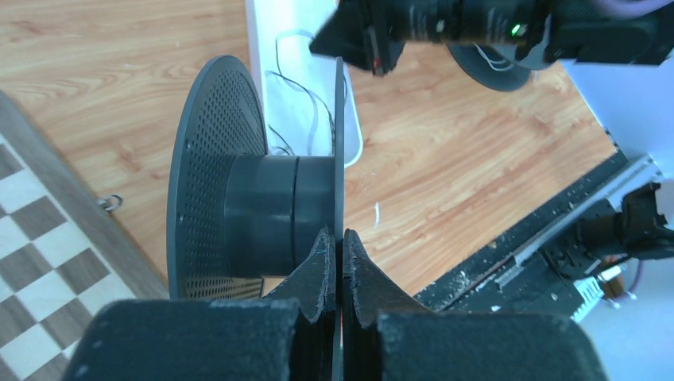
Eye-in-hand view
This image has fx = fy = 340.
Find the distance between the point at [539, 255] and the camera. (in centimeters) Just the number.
51.6
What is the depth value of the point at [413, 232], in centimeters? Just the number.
45.4
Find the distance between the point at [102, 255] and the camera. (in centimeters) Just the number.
30.6
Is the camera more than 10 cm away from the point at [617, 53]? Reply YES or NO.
YES
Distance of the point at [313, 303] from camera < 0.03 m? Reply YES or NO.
NO
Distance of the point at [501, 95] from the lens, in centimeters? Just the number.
59.8
